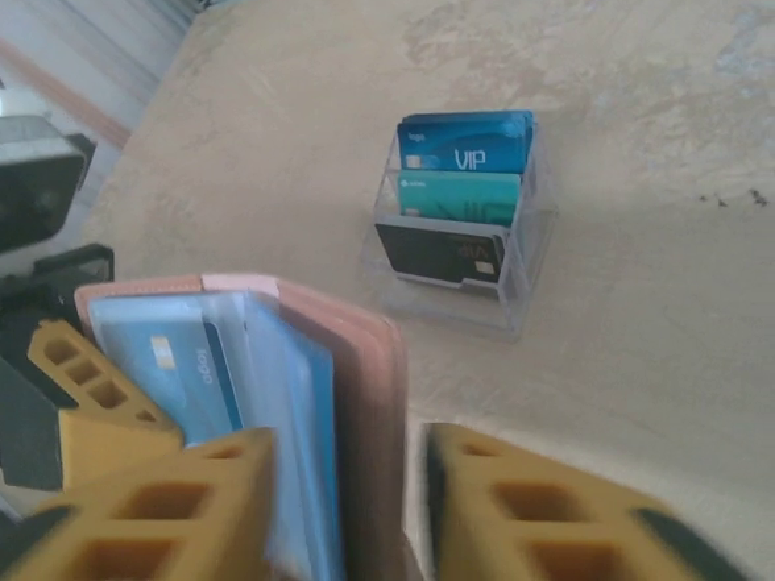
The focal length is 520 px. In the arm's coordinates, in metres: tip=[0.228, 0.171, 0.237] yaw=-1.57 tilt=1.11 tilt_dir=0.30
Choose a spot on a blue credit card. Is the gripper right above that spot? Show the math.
Blue credit card: at (175, 370)
Going straight down, the gripper lands at: (353, 448)
Gap right in the picture ≈ -0.083 m
Gap up in the picture ≈ 0.038 m
Picture right, in the arm's axes = (cos(yaw), sin(yaw)) = (cos(-1.57), sin(-1.57)) = (0.001, -1.000)
Picture up, in the arm's axes = (-sin(yaw), cos(yaw)) = (1.000, 0.001)
Move = gap right × picture right + gap up × picture up = -0.083 × (0.001, -1.000) + 0.038 × (1.000, 0.001) = (0.038, 0.083) m
Goal = tip + move = (0.228, 0.171) + (0.038, 0.083) = (0.266, 0.254) m
Distance to move = √(0.038² + 0.083²) = 0.091 m
Lined up (within 0.02 m)? 0.091 ≥ 0.02, so no
